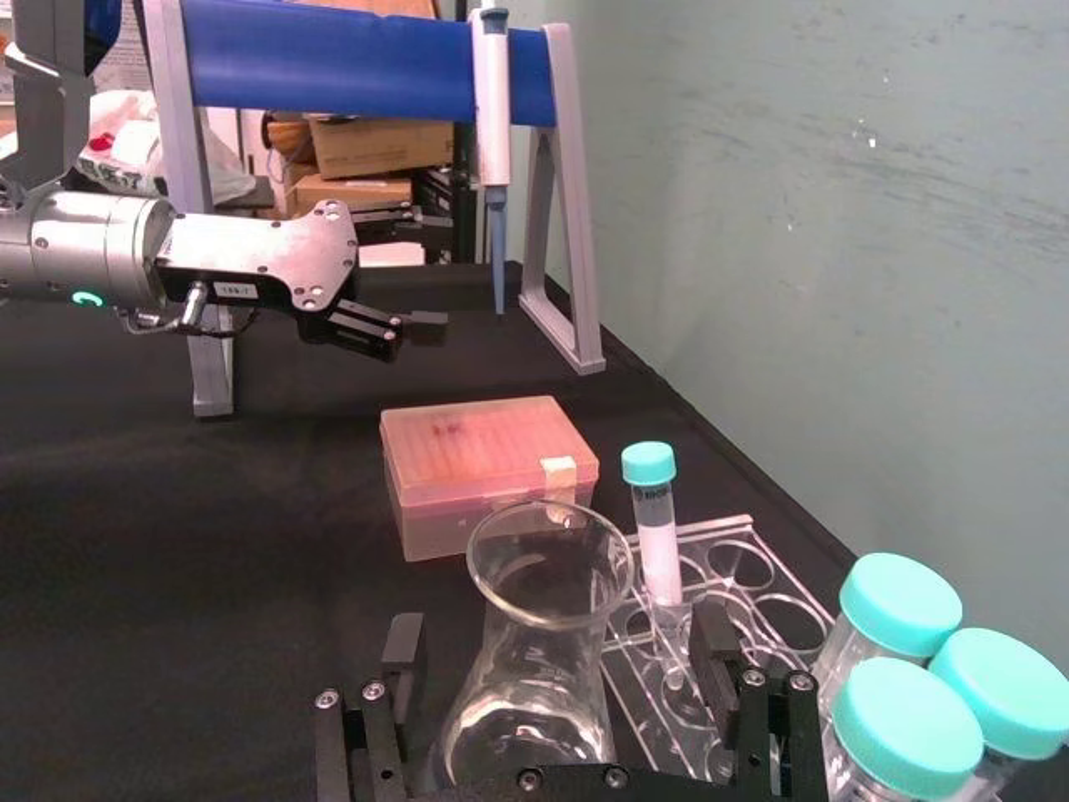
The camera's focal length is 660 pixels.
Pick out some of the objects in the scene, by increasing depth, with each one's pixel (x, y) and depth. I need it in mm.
clear glass flask: [550, 575], 184 mm
pink plastic box: [448, 468], 372 mm
white and blue pipette: [488, 24], 466 mm
white plastic bag: [122, 154], 1109 mm
cardboard box: [361, 147], 1738 mm
cardboard box: [313, 189], 1751 mm

